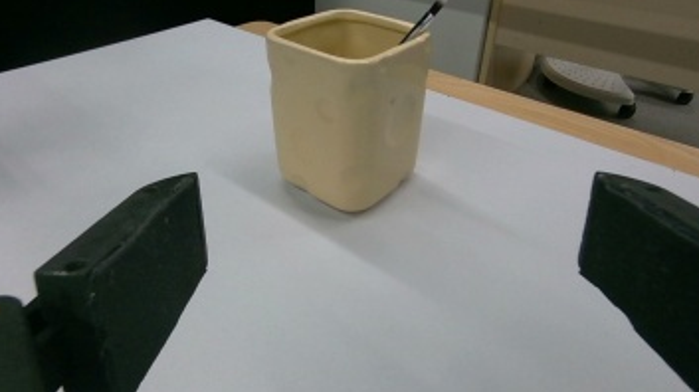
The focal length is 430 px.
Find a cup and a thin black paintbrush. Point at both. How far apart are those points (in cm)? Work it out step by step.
Cup: at (349, 76), depth: about 22.4 cm
Thin black paintbrush: at (424, 18), depth: about 25.7 cm
Gap across the image: about 6.1 cm
Depth gap = 25.7 - 22.4 = 3.3 cm
Total distance = sqrt(gap across the image^2 + depth gap^2) = sqrt(6.1^2 + 3.3^2) = 6.9 cm
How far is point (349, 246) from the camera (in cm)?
26.3
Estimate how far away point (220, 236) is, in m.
0.268
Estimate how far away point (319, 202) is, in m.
0.297
